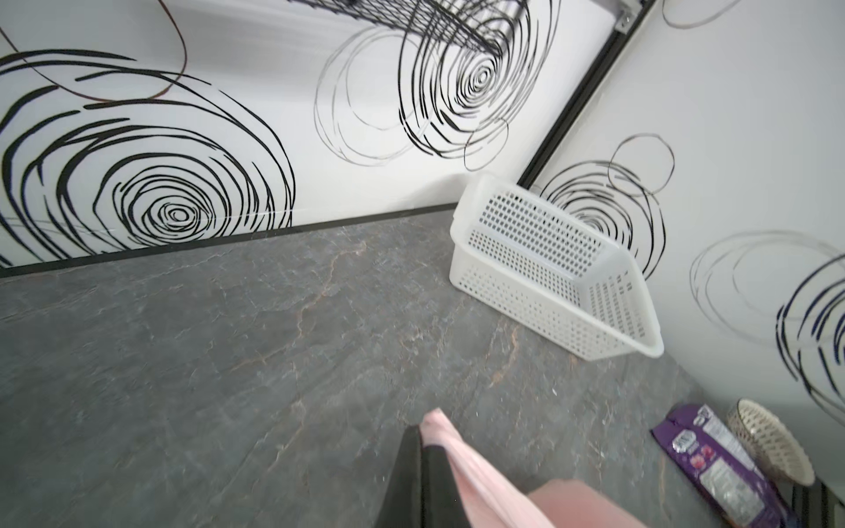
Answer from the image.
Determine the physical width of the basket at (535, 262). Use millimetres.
350 millimetres, roughly.
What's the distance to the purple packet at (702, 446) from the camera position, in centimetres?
The purple packet at (702, 446) sits about 44.1 centimetres away.
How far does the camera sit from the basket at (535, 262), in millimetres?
Close to 638 millimetres.
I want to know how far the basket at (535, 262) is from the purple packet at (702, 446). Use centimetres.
Just about 36.9 centimetres.
